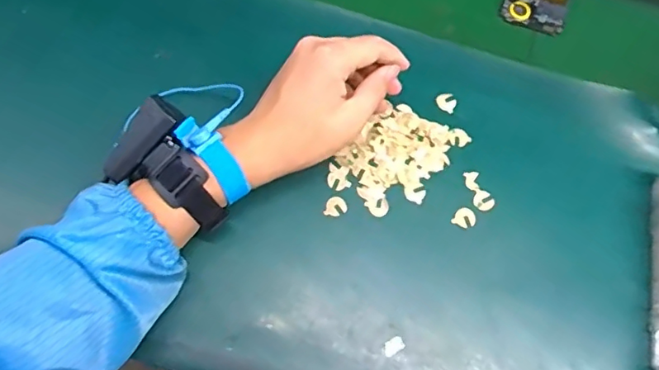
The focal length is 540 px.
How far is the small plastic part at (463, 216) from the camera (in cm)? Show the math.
Endpoints: (454, 213), (475, 222)
Physical size ≈ 2.0 cm
Size in the image = √((475 − 454)² + (222 − 213)²) = 23 px
Depth = focal length × physical size / size in the image = 540 × 2.0 / 23 = 47.0 cm
